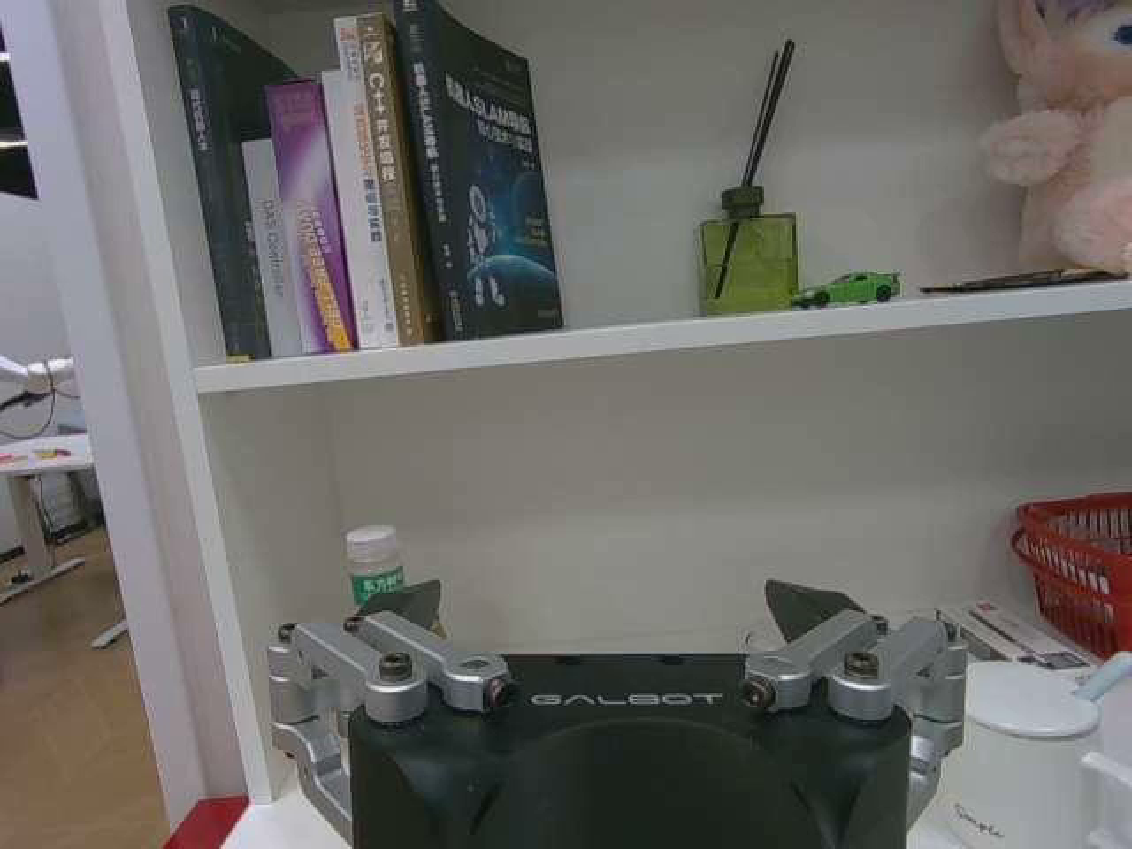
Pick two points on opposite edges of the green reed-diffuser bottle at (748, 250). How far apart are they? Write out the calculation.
True size ≈ 8.9 cm
Endpoints: (701, 250), (796, 250)
Size in the image = 796 - 701 = 95 px
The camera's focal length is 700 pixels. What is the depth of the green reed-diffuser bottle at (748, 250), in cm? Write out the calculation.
Distance from the camera = focal length · true size / size in the image = 700 · 8.9 / 95 = 65.6 cm
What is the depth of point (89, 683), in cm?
242.2
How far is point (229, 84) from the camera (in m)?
0.523
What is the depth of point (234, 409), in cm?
53.9
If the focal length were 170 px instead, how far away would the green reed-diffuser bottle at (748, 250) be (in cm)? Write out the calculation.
Distance from the camera = focal length · true size / size in the image = 170 · 8.9 / 95 = 15.9 cm
